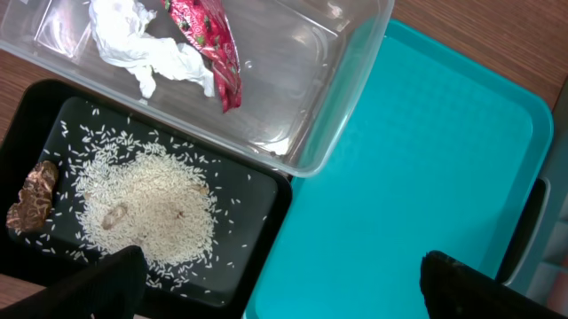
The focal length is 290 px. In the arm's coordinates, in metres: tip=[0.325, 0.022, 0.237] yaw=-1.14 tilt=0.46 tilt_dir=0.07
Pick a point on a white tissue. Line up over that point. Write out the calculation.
White tissue: at (143, 44)
Going straight down, the gripper lands at: (248, 182)
Offset right in the picture ≈ -0.102 m
Offset up in the picture ≈ 0.136 m
Picture right, in the arm's axes = (cos(yaw), sin(yaw)) = (cos(-1.14), sin(-1.14)) = (0.418, -0.909)
Picture up, in the arm's axes = (-sin(yaw), cos(yaw)) = (0.909, 0.418)
Move = offset right * picture right + offset up * picture up = -0.102 * (0.418, -0.909) + 0.136 * (0.909, 0.418) = (0.081, 0.150) m
Goal = tip + move = (0.325, 0.022) + (0.081, 0.150) = (0.406, 0.172) m
Distance to move = sqrt(0.081^2 + 0.150^2) = 0.170 m
Lined up before the move (within 0.02 m)? 0.170 >= 0.02, so no
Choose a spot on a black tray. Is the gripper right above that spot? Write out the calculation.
Black tray: at (266, 221)
Going straight down, the gripper lands at: (248, 182)
Offset right in the picture ≈ 0.021 m
Offset up in the picture ≈ -0.046 m
Picture right, in the arm's axes = (cos(yaw), sin(yaw)) = (cos(-1.14), sin(-1.14)) = (0.418, -0.909)
Picture up, in the arm's axes = (-sin(yaw), cos(yaw)) = (0.909, 0.418)
Move = offset right * picture right + offset up * picture up = 0.021 * (0.418, -0.909) + (-0.046) * (0.909, 0.418) = (-0.033, -0.038) m
Goal = tip + move = (0.325, 0.022) + (-0.033, -0.038) = (0.292, -0.016) m
Distance to move = sqrt((-0.033)^2 + (-0.038)^2) = 0.050 m
Lined up (within 0.02 m)? 0.050 >= 0.02, so no
